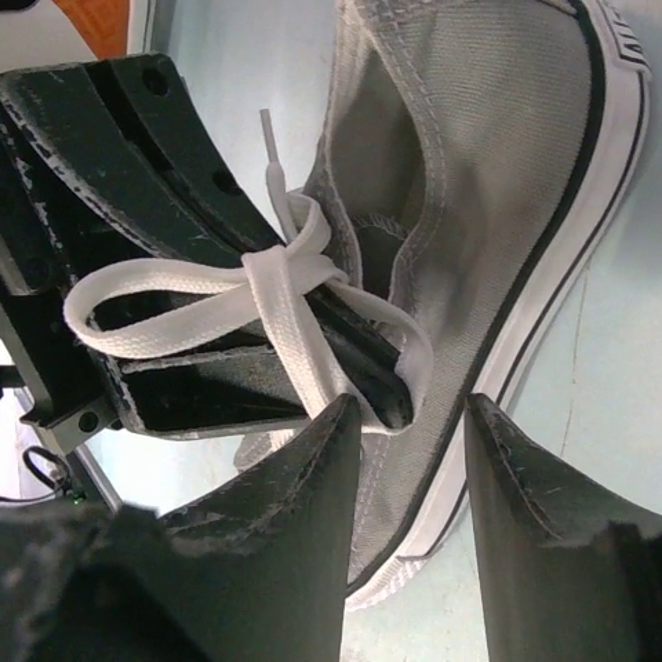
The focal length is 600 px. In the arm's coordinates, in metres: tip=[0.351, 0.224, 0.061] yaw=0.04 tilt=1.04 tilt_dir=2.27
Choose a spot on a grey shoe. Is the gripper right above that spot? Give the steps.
Grey shoe: at (486, 116)
Where the gripper would land: (408, 403)
Gap right in the picture: about 0.018 m
Gap up in the picture: about 0.068 m
Picture right, in the arm's axes = (cos(yaw), sin(yaw)) = (cos(0.04), sin(0.04)) = (0.999, 0.040)
Picture up, in the arm's axes = (-sin(yaw), cos(yaw)) = (-0.040, 0.999)
Move = gap right * picture right + gap up * picture up = 0.018 * (0.999, 0.040) + 0.068 * (-0.040, 0.999) = (0.015, 0.069) m
Target = tip + move = (0.351, 0.224) + (0.015, 0.069) = (0.366, 0.293) m
Distance to move = sqrt(0.015^2 + 0.069^2) = 0.071 m
Lined up (within 0.02 m)? 0.071 >= 0.02, so no
